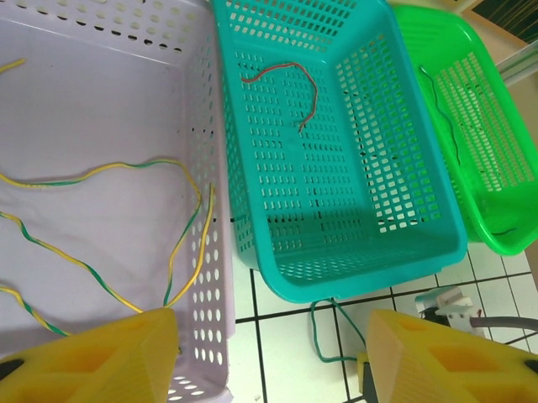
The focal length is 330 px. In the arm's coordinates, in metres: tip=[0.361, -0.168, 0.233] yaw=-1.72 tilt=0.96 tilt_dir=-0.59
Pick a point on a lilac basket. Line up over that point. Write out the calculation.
Lilac basket: pixel (85, 110)
Going straight down, the gripper lands at: (132, 329)
Offset right in the image ~ -0.068 m
Offset up in the image ~ 0.186 m
Image right, in the arm's axes = (cos(yaw), sin(yaw)) = (cos(-1.72), sin(-1.72)) = (-0.149, -0.989)
Image up, in the arm's axes = (-sin(yaw), cos(yaw)) = (0.989, -0.149)
Move = offset right * image right + offset up * image up = -0.068 * (-0.149, -0.989) + 0.186 * (0.989, -0.149) = (0.194, 0.040) m
Target = tip + move = (0.361, -0.168) + (0.194, 0.040) = (0.555, -0.128) m
Distance to move = sqrt(0.194**2 + 0.040**2) = 0.198 m
Lined up already (within 0.02 m)? 0.198 >= 0.02, so no
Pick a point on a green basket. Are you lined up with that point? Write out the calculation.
Green basket: pixel (504, 243)
Going straight down, the gripper lands at: (132, 329)
Offset right in the image ~ 0.419 m
Offset up in the image ~ 0.102 m
Image right, in the arm's axes = (cos(yaw), sin(yaw)) = (cos(-1.72), sin(-1.72)) = (-0.149, -0.989)
Image up, in the arm's axes = (-sin(yaw), cos(yaw)) = (0.989, -0.149)
Move = offset right * image right + offset up * image up = 0.419 * (-0.149, -0.989) + 0.102 * (0.989, -0.149) = (0.038, -0.430) m
Target = tip + move = (0.361, -0.168) + (0.038, -0.430) = (0.399, -0.598) m
Distance to move = sqrt(0.038**2 + (-0.430)**2) = 0.432 m
Lined up (within 0.02 m)? 0.432 >= 0.02, so no
